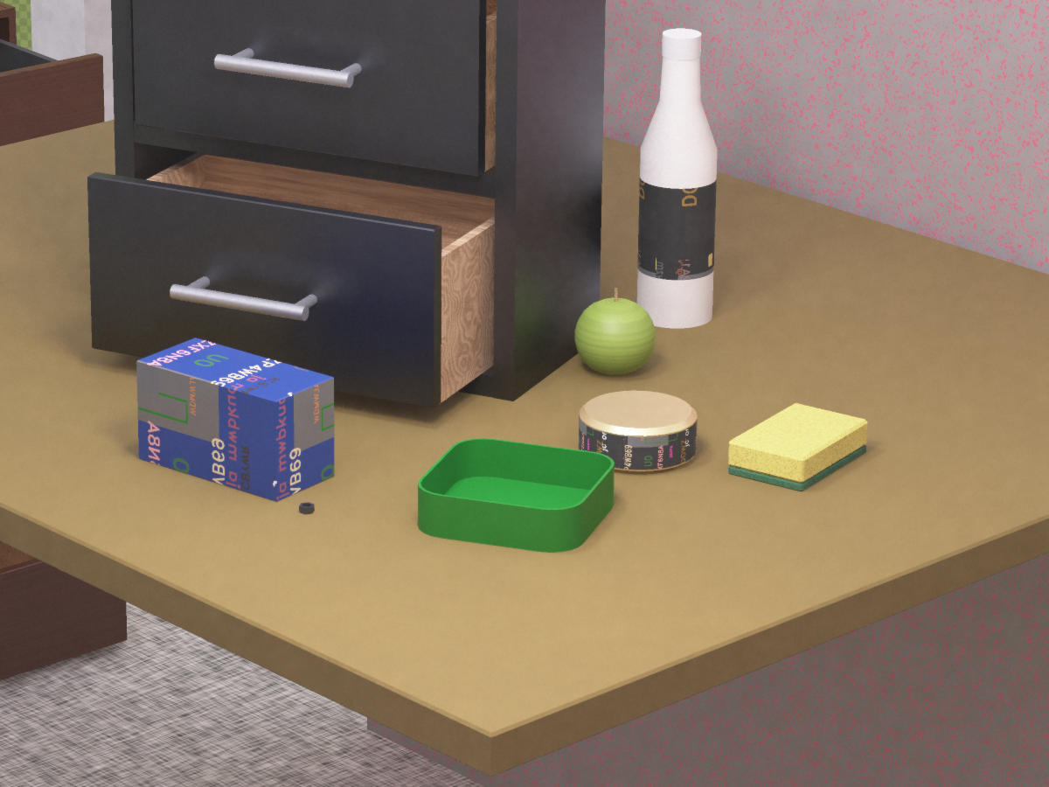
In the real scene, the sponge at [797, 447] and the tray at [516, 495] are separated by 0.2 metres, point to point.
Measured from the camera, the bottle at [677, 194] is 3.1 metres away.
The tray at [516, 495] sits 2.8 metres from the camera.
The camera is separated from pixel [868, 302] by 3.2 metres.
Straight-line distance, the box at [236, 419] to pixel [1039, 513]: 0.6 metres.
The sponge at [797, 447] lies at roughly 2.8 metres from the camera.
